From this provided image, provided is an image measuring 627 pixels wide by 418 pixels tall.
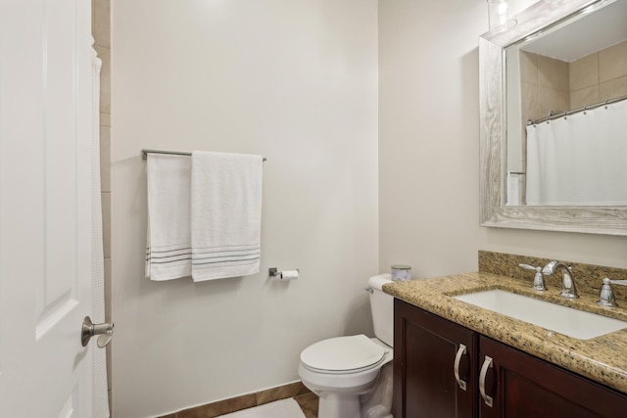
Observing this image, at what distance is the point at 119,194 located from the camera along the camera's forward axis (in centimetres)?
154

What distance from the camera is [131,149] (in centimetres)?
155

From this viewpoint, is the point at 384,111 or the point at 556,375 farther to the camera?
the point at 384,111

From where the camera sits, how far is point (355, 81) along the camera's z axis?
2121mm

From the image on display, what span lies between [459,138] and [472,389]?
1161mm

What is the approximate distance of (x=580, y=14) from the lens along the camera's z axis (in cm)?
109

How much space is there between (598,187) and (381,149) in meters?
1.26

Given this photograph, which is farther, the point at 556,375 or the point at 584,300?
the point at 584,300

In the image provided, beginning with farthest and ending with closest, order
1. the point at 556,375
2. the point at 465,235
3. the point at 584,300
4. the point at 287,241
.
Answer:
the point at 287,241 → the point at 465,235 → the point at 584,300 → the point at 556,375

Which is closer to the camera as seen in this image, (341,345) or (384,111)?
(341,345)

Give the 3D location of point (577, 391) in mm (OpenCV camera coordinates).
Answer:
(548, 378, 635)

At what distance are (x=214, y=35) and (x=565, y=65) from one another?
1.67 meters

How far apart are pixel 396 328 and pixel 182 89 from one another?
1580 mm

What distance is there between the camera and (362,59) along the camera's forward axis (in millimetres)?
2146

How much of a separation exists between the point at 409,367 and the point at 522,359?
1.51 feet

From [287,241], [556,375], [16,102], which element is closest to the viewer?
[16,102]

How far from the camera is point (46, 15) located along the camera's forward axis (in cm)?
55

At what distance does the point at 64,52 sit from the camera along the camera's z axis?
0.63m

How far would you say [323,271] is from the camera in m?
2.02

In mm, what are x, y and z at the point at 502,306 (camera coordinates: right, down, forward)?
(726, 377, 1178)

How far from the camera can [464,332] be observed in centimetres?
88

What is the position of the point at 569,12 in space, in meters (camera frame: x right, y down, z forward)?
(0.93, -0.71, 1.11)

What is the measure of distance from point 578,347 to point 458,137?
114 cm
